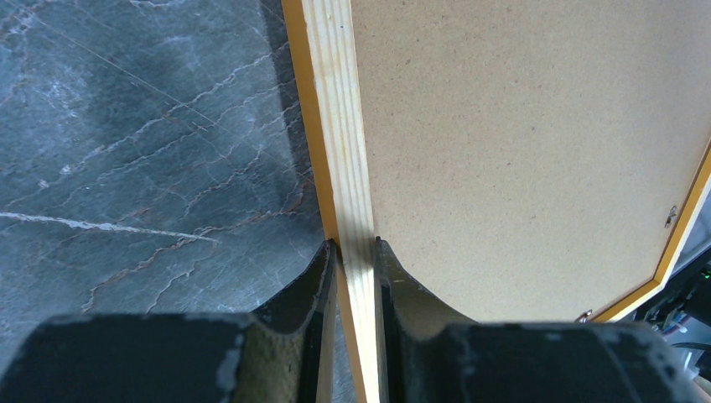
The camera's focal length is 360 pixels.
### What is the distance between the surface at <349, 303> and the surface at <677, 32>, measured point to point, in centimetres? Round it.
24 cm

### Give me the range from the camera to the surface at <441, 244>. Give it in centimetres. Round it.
18 cm

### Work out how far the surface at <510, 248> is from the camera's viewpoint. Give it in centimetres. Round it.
21 cm

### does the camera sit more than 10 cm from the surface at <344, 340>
Yes

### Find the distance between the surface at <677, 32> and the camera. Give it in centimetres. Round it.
21 cm

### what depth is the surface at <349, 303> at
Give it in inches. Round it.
6 in

